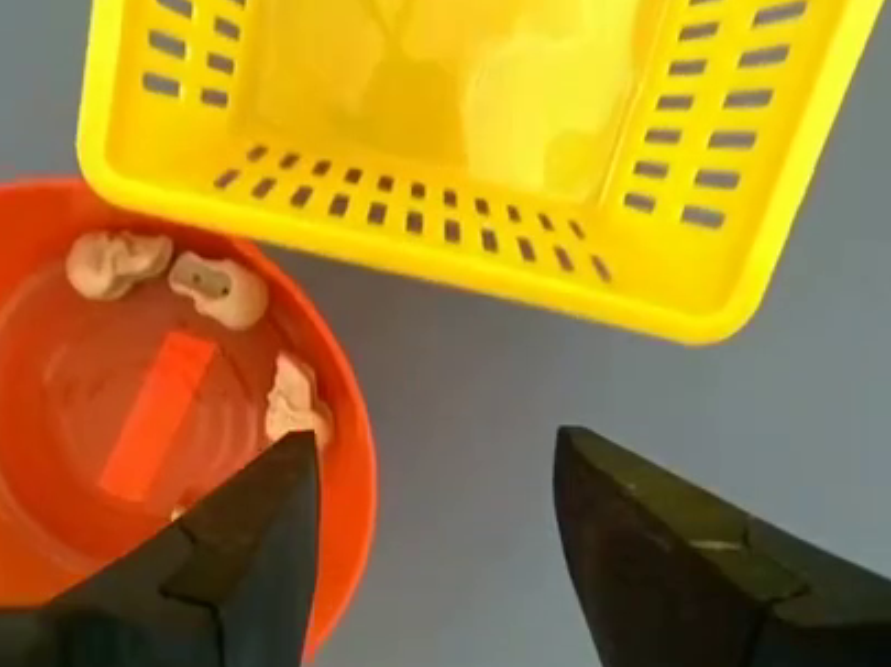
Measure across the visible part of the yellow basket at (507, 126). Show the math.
Actual span ≈ 11.6 cm
Edge pixels: (80, 150), (819, 150)
Apparent span = 819 - 80 = 739 px
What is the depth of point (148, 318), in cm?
17.7
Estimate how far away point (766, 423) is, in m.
0.177
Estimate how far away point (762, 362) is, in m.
0.173
